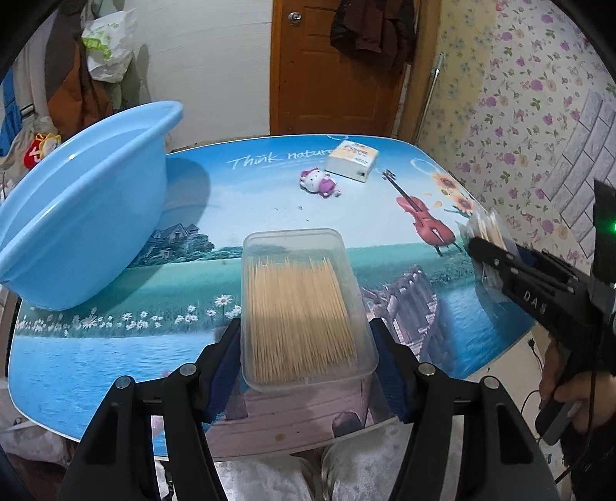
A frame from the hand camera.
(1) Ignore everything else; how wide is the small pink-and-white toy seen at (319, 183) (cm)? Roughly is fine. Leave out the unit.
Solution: 2
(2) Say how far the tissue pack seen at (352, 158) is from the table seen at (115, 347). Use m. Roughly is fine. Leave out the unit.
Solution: 0.27
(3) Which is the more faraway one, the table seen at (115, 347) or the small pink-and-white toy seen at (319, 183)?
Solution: small pink-and-white toy
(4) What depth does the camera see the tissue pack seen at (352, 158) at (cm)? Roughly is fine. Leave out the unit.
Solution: 23
